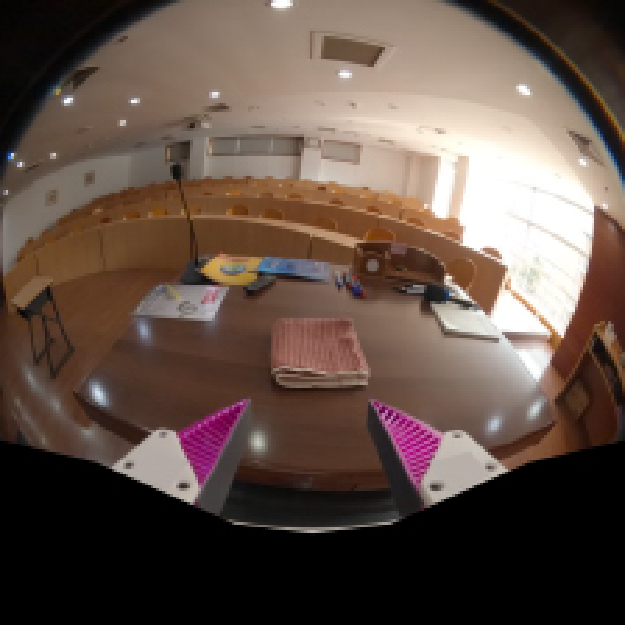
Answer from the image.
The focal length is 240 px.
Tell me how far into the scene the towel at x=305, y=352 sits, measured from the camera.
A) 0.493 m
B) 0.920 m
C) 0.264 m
A
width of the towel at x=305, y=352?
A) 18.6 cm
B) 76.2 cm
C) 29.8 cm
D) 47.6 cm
A
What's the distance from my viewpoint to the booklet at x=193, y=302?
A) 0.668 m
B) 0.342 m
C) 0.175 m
A
